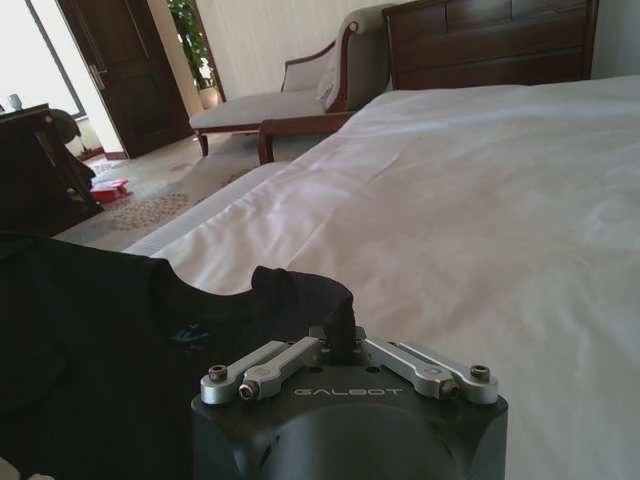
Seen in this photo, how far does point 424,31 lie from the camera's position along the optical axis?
243.7 centimetres

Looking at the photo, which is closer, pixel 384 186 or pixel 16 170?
pixel 384 186

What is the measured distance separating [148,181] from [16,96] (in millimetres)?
1066

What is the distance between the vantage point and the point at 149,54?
14.453 ft

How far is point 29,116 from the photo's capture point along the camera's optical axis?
253.3cm

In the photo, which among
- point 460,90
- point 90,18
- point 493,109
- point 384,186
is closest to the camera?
point 384,186

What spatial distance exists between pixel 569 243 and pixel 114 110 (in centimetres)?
474.3

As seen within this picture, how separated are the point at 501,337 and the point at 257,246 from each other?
356mm

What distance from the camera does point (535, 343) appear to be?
31.6cm

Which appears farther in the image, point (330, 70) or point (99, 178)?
point (99, 178)

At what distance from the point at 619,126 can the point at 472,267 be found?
462mm

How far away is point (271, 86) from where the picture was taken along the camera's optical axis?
3.850 metres

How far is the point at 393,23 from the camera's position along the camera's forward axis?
2505 mm

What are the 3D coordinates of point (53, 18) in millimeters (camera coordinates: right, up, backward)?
(-2590, 2225, -3838)

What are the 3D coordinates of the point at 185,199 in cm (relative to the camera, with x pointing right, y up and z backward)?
(-93.3, 31.4, -280.9)

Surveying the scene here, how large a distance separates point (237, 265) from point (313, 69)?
10.448 feet

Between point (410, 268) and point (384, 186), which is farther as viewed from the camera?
point (384, 186)

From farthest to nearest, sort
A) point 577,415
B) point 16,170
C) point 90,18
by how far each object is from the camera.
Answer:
point 90,18 → point 16,170 → point 577,415

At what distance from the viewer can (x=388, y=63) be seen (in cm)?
296.8

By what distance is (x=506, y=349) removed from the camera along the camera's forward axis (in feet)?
1.043

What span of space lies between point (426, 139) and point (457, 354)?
56.0 centimetres

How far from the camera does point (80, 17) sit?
12.616ft

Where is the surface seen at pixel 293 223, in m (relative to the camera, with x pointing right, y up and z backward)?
(-0.034, 0.030, -0.603)
